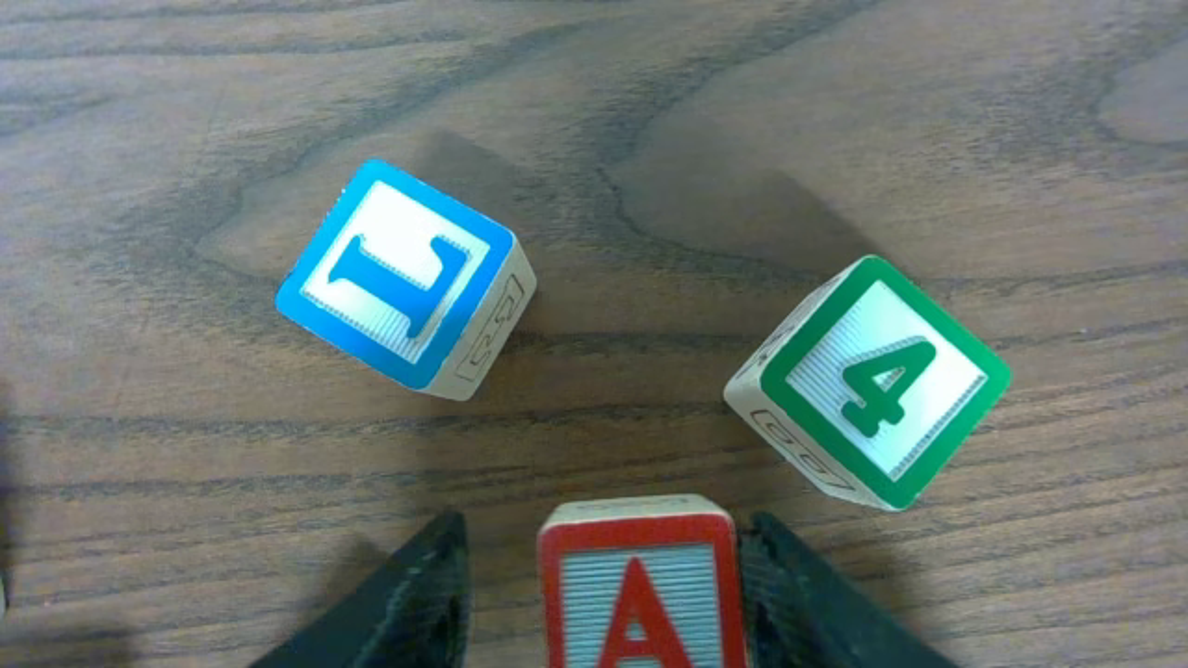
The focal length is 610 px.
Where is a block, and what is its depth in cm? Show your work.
Pixel: (411, 284)
Edge pixels: (364, 363), (458, 203)
Size in the image = sqrt((458 - 364)^2 + (363 - 203)^2) = 186 px
Actual size: about 3.0 cm
Depth = focal length * actual size / size in the image = 610 * 3.0 / 186 = 9.8 cm
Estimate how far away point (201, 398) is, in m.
0.125
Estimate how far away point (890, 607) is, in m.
0.116
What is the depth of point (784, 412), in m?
0.094
